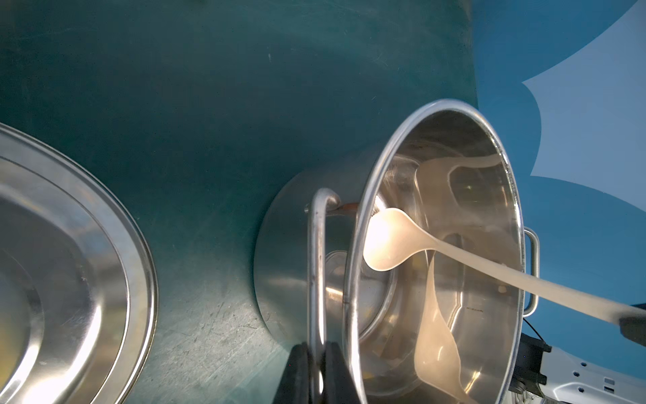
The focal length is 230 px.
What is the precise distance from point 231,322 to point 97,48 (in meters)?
0.250

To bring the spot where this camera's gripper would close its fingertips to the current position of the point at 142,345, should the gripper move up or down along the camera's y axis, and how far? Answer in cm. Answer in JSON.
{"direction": "down", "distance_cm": 5.5}

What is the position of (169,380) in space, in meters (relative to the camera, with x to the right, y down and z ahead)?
(-0.137, 0.145, 0.204)

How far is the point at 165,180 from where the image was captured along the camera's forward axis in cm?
20.3

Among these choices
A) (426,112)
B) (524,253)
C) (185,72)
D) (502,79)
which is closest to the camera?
(426,112)

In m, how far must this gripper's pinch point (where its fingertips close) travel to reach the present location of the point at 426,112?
0.131

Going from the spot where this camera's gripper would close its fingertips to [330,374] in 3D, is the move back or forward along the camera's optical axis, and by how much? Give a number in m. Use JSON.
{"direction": "back", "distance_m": 0.026}

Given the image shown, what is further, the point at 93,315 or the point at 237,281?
the point at 237,281

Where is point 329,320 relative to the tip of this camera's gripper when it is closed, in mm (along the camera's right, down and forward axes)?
(4, -1, 13)

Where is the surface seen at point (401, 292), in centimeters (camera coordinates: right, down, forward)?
(12.6, 11.9, 35.0)

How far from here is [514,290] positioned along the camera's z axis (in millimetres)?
250

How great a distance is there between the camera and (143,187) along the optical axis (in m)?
0.194

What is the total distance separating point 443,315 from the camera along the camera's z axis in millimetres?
294

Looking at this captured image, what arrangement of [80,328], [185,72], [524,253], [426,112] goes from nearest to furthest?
[426,112] → [80,328] → [185,72] → [524,253]

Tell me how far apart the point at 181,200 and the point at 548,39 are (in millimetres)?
732

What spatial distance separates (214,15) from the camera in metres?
0.226

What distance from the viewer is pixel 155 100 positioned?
0.199 metres

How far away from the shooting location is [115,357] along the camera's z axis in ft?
0.587

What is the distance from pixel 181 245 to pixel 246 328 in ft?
0.351

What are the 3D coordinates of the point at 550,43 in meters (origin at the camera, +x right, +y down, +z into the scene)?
(0.477, -0.325, 0.467)

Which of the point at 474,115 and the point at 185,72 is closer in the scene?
the point at 474,115

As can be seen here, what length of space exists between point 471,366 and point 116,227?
37.1cm

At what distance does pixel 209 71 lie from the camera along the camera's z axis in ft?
0.731

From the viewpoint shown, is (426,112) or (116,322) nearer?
(426,112)

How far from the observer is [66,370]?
164 millimetres

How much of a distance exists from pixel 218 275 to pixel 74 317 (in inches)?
3.99

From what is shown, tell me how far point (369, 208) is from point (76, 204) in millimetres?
208
